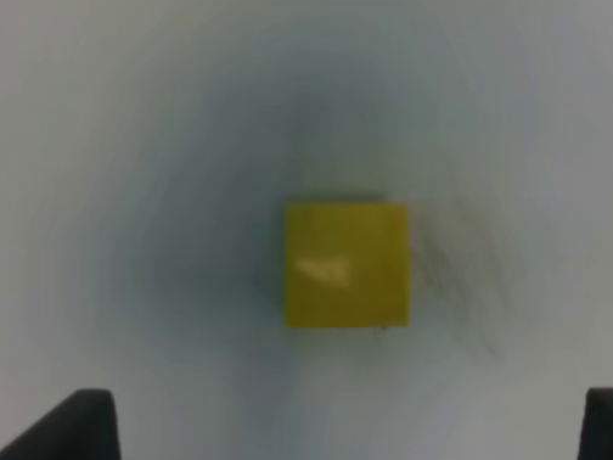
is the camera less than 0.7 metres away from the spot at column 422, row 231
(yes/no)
yes

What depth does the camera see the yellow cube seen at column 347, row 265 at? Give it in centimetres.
23.7

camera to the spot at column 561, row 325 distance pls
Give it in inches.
10.8

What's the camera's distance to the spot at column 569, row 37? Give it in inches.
10.7

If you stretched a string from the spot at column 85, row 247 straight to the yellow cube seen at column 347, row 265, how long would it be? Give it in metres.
0.097

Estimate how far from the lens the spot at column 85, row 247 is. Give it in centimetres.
26.7

